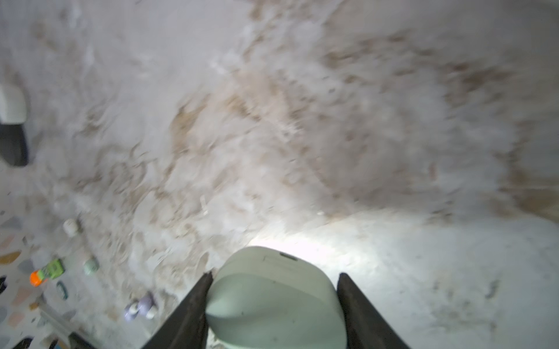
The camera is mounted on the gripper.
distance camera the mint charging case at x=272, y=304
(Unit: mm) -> 76 millimetres.
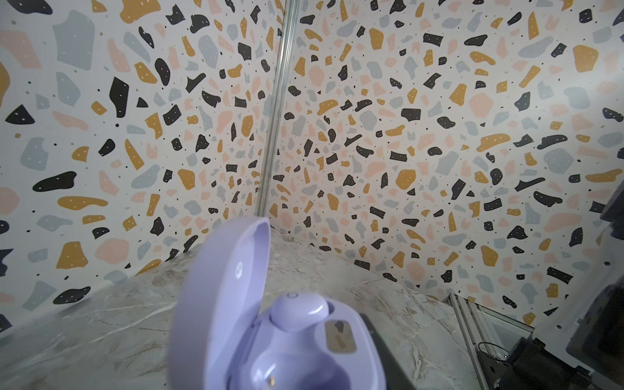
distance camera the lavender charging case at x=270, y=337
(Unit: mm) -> 79 millimetres.
